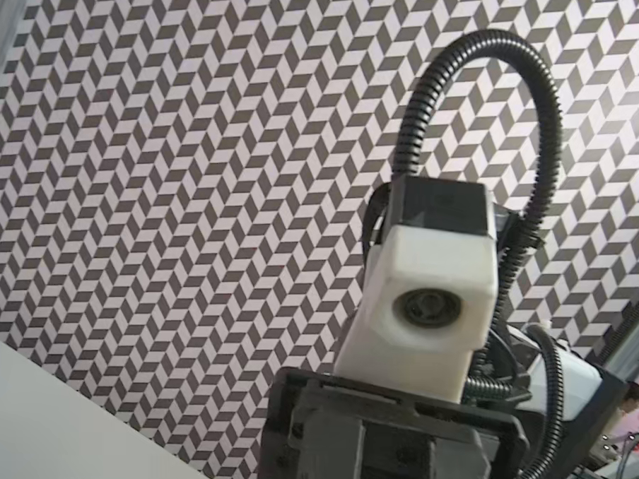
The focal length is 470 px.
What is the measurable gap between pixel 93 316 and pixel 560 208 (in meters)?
0.723

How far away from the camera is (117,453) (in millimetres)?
599

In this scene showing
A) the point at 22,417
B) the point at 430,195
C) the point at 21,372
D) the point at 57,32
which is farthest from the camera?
the point at 57,32

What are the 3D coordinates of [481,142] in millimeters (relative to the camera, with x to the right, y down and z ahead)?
(221, -122, 738)

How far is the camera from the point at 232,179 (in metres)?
0.727

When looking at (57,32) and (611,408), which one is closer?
(611,408)

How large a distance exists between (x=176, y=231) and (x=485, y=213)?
2.068 ft

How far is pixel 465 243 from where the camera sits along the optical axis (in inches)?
5.97

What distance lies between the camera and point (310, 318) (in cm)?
74.7

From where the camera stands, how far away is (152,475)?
0.604m

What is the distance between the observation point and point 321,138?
0.728 meters

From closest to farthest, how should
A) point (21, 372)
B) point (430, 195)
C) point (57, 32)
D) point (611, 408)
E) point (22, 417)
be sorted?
point (430, 195)
point (611, 408)
point (22, 417)
point (21, 372)
point (57, 32)

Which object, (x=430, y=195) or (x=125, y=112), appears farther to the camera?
(x=125, y=112)

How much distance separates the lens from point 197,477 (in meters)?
0.663

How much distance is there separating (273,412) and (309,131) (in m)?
0.570

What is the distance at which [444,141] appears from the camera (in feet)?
2.414

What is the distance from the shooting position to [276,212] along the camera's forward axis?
733 mm

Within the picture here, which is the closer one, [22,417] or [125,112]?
[22,417]

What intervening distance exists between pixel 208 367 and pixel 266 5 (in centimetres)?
51.5

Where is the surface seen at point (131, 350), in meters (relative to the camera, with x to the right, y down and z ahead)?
(-0.312, 0.176, 0.737)

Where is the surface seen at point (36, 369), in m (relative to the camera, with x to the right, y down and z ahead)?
(-0.429, 0.185, 0.646)

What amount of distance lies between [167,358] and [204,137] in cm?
33.7
